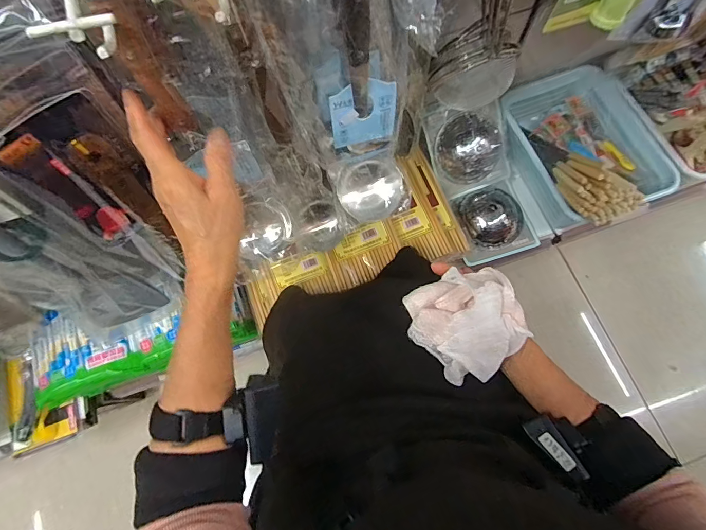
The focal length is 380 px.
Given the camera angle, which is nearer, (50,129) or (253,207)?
(50,129)

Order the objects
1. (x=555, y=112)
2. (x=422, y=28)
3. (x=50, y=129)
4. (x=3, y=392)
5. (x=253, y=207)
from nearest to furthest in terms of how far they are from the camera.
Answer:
(x=50, y=129) < (x=422, y=28) < (x=253, y=207) < (x=3, y=392) < (x=555, y=112)

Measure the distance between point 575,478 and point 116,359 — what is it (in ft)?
2.249

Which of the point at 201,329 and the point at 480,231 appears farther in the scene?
the point at 480,231

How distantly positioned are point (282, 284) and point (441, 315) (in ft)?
1.164

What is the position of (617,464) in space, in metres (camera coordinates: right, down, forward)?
(0.264, 0.199, 0.377)

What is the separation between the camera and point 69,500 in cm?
100.4

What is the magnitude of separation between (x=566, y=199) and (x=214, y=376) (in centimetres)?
68.2

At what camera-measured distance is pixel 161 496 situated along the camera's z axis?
0.306 metres

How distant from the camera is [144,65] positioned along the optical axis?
270mm

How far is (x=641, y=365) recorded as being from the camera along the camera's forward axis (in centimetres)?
92.2

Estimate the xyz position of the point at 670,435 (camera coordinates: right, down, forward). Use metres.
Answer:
(0.730, 0.391, 0.870)

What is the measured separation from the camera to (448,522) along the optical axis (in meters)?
0.399

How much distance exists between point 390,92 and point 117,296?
40.7cm

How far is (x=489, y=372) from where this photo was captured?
0.433 m

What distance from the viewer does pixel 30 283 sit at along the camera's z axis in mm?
385

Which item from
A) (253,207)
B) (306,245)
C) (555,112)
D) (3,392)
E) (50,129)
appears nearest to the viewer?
(50,129)

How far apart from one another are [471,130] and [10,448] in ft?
3.640

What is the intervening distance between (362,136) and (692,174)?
70.2 centimetres

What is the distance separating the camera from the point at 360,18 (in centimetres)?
30.9

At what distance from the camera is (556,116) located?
89.3 centimetres

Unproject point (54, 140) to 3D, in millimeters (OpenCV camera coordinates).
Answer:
(-221, -92, 280)

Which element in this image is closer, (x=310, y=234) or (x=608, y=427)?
(x=608, y=427)
